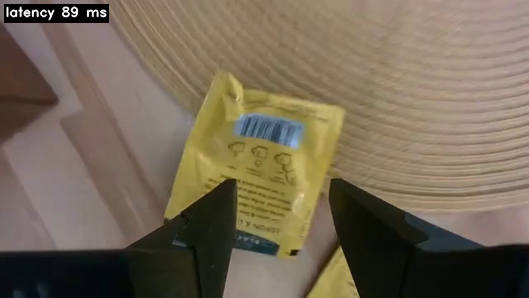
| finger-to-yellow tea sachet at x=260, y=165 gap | 0.7 inches |
